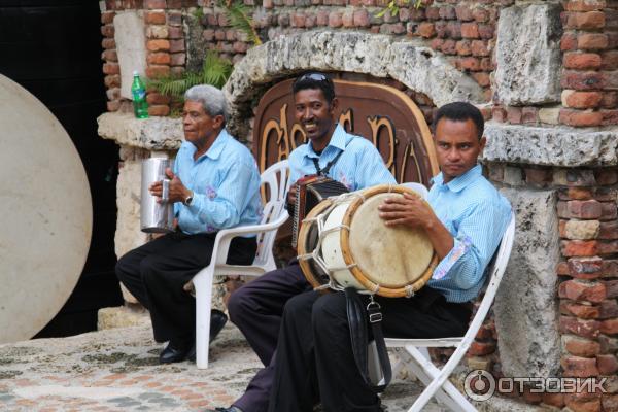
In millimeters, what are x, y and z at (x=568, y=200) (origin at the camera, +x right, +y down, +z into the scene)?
(958, -21, 7976)

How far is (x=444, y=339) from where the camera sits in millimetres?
7588

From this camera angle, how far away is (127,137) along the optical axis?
13128mm

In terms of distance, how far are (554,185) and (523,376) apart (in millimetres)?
761

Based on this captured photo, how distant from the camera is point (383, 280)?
23.9 ft

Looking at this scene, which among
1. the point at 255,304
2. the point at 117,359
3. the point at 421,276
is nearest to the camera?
the point at 421,276

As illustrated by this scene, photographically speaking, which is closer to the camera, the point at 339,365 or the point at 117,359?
the point at 339,365

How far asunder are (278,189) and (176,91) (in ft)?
6.19

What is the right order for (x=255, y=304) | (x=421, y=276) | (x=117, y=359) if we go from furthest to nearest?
(x=117, y=359) > (x=255, y=304) > (x=421, y=276)

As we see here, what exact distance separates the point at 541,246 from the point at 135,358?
11.0ft

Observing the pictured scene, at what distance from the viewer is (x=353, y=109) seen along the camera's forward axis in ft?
33.7

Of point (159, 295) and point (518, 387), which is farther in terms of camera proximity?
point (159, 295)

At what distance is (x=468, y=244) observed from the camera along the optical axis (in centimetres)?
733

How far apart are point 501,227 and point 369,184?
1.38 metres

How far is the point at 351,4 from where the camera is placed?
10305 mm

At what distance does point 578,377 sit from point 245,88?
4.30 m

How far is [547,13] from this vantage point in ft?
26.0

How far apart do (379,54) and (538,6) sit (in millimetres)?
1840

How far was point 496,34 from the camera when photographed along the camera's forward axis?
844 centimetres

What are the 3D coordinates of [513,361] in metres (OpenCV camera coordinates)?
(0.79, 0.60, 8.36)

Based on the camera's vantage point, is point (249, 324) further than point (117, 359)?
No

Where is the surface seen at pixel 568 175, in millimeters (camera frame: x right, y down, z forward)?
(956, -112, 7956)

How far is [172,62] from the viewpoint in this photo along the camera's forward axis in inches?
503
